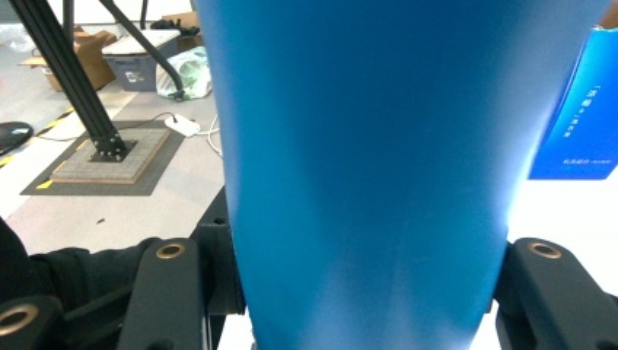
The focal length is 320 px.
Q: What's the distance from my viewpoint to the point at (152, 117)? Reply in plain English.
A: The distance between the lens and the point at (152, 117) is 2047 millimeters.
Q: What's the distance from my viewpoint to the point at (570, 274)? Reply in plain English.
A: The distance between the lens and the point at (570, 274) is 64 millimeters.
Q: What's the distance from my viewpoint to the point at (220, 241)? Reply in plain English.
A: The distance between the lens and the point at (220, 241) is 81 millimeters.
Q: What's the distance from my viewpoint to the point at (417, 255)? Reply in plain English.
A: The distance between the lens and the point at (417, 255) is 52 millimeters.
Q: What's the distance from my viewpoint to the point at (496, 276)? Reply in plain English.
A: The distance between the lens and the point at (496, 276) is 69 millimeters.
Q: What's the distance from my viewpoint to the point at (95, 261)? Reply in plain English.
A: The distance between the lens and the point at (95, 261) is 406 millimeters.
